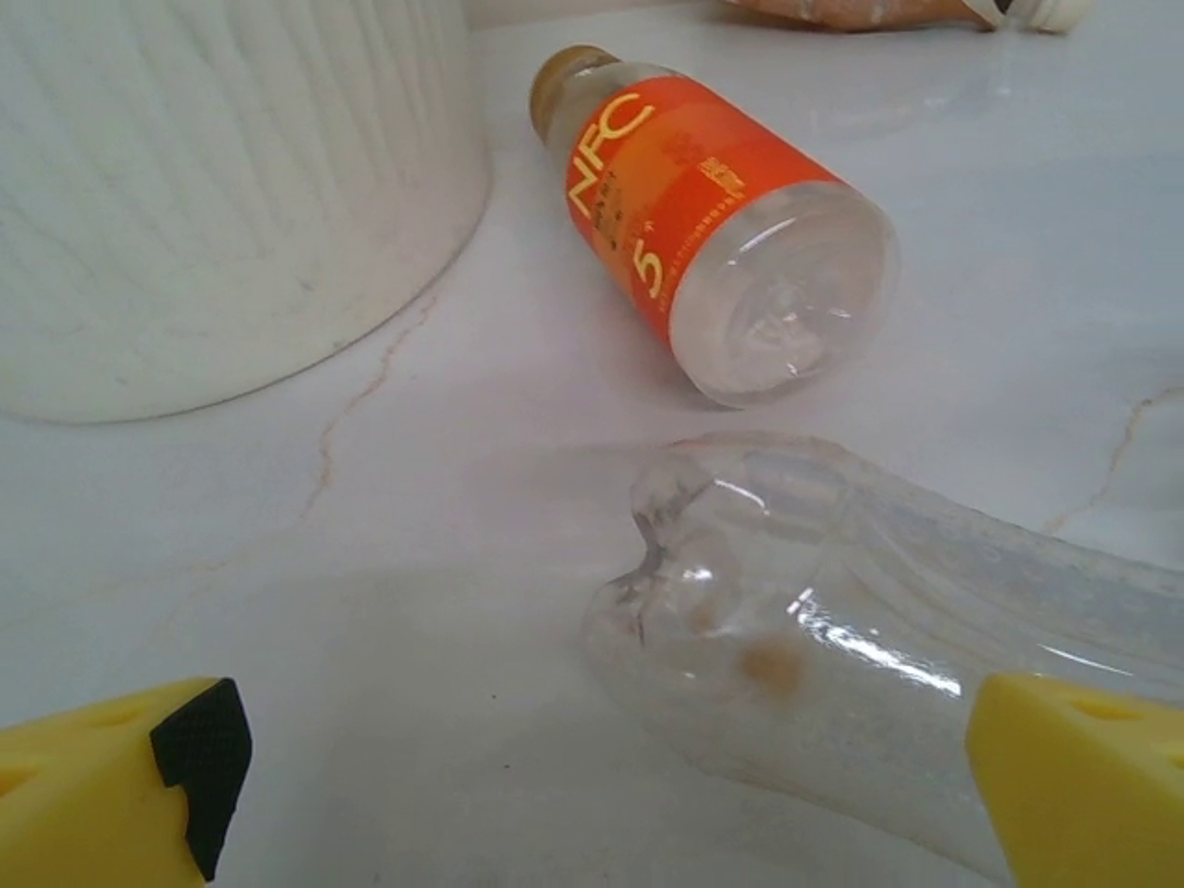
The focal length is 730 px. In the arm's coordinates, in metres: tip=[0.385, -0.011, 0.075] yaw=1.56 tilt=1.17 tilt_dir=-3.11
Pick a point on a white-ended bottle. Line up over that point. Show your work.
White-ended bottle: at (753, 259)
Spot straight below the gripper: (638, 835)
Offset right in the picture ≈ 0.034 m
Offset up in the picture ≈ 0.103 m
Picture right, in the arm's axes = (cos(yaw), sin(yaw)) = (cos(1.56), sin(1.56)) = (0.011, 1.000)
Picture up, in the arm's axes = (-sin(yaw), cos(yaw)) = (-1.000, 0.011)
Move = offset right × picture right + offset up × picture up = 0.034 × (0.011, 1.000) + 0.103 × (-1.000, 0.011) = (-0.103, 0.035) m
Goal = tip + move = (0.385, -0.011) + (-0.103, 0.035) = (0.282, 0.024) m
Length of the move = √((-0.103)² + 0.035²) = 0.109 m
Lined up to begin with (within 0.02 m)? 0.109 ≥ 0.02, so no
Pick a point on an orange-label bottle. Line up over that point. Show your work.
Orange-label bottle: at (668, 161)
Spot straight below the gripper: (638, 835)
Offset right in the picture ≈ 0.018 m
Offset up in the picture ≈ 0.134 m
Picture right, in the arm's axes = (cos(yaw), sin(yaw)) = (cos(1.56), sin(1.56)) = (0.011, 1.000)
Picture up, in the arm's axes = (-sin(yaw), cos(yaw)) = (-1.000, 0.011)
Move = offset right × picture right + offset up × picture up = 0.018 × (0.011, 1.000) + 0.134 × (-1.000, 0.011) = (-0.134, 0.019) m
Goal = tip + move = (0.385, -0.011) + (-0.134, 0.019) = (0.251, 0.008) m
Length of the move = √((-0.134)² + 0.019²) = 0.135 m
Lined up to begin with (within 0.02 m)? 0.135 ≥ 0.02, so no
